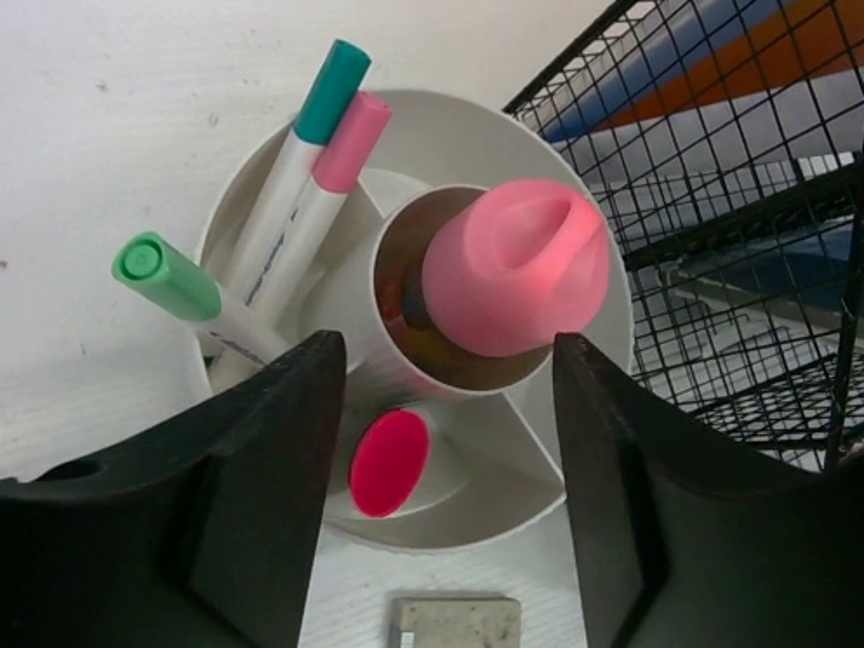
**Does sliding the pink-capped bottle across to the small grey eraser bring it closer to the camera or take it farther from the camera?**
farther

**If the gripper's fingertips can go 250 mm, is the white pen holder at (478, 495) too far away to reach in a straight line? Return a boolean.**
false

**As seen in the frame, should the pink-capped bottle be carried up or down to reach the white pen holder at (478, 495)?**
down

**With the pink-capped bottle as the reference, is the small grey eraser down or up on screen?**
down

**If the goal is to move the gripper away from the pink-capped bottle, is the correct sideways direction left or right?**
left

